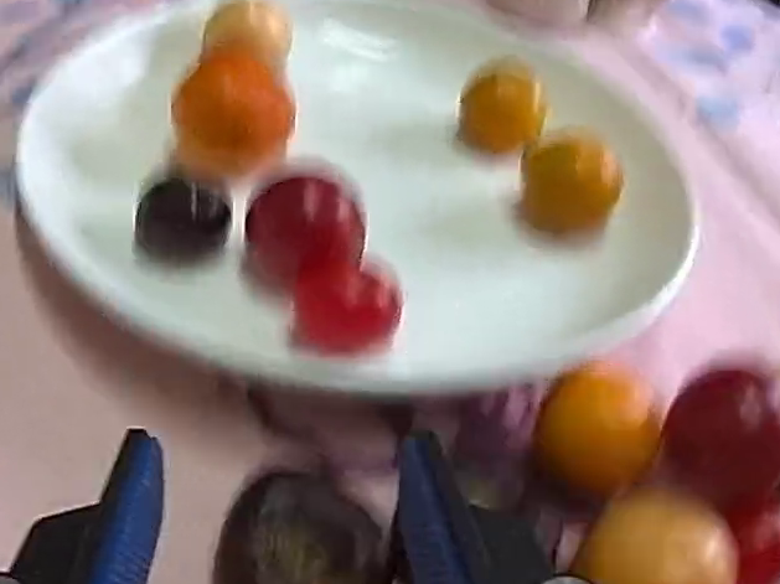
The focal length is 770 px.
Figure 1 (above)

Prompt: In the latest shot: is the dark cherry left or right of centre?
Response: Left.

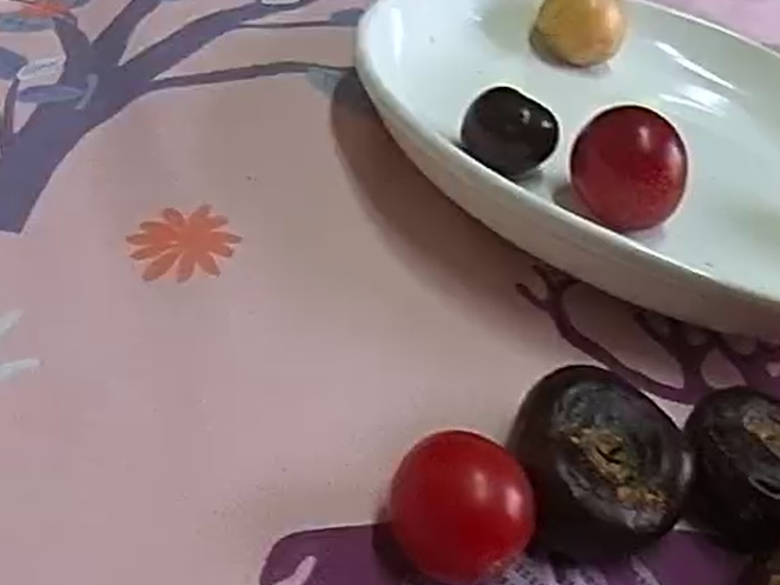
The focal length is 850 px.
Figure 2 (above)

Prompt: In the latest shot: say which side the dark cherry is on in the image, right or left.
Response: Right.

